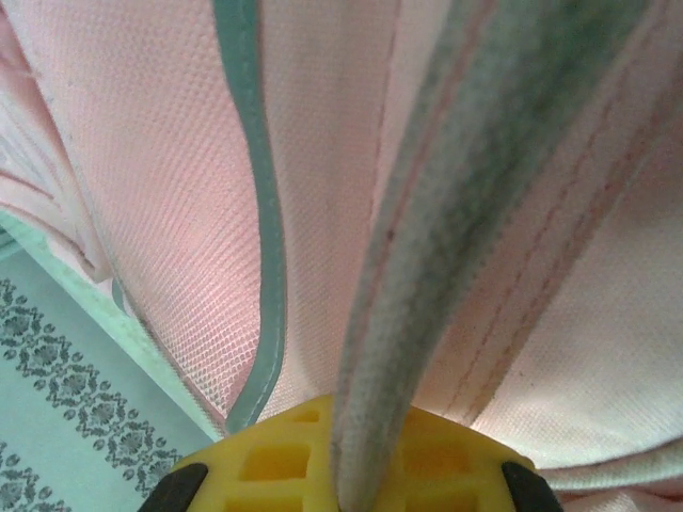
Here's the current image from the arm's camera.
Compute the depth of the spot at pixel (600, 396) in camera coordinates.
about 9.0 cm
I need the actual distance from the spot at pixel (16, 377) to the spot at pixel (211, 26), not the on-screen one.
about 70.2 cm
How far does the spot at pixel (211, 26) lie from the point of view of this shot?
about 7.7 cm
